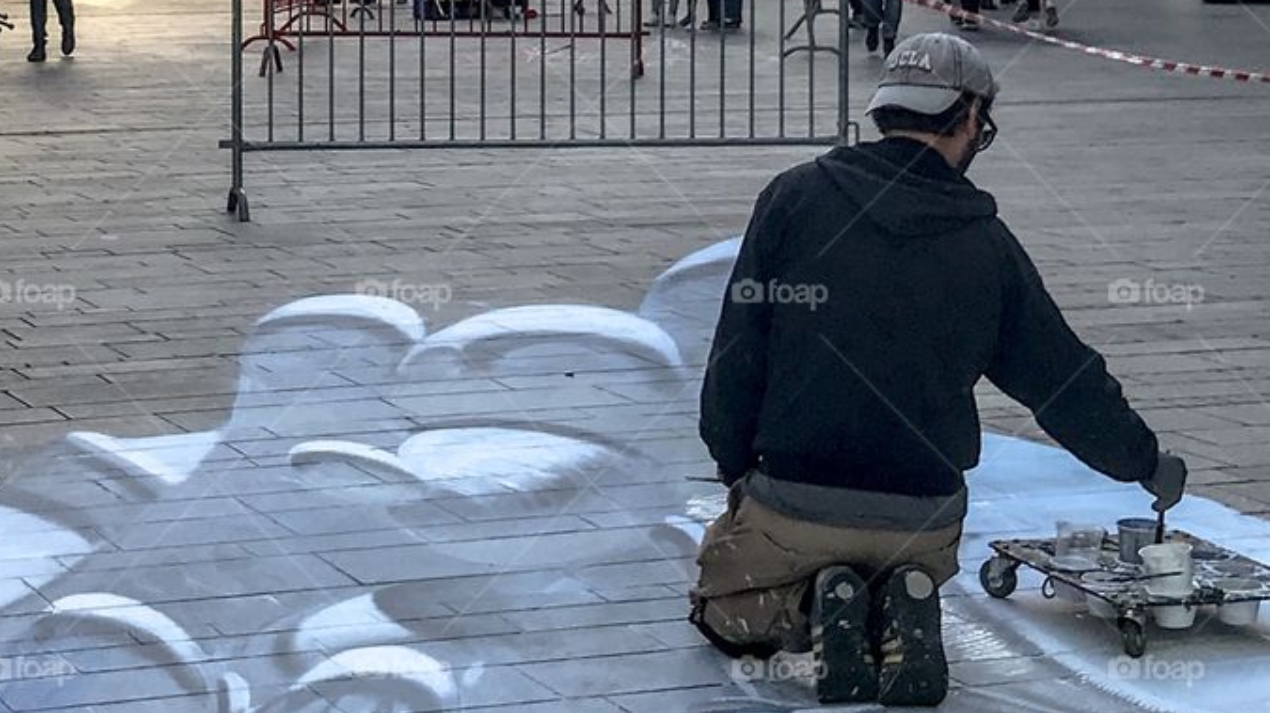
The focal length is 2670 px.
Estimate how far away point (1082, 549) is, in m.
5.945
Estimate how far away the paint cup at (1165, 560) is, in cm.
559.0
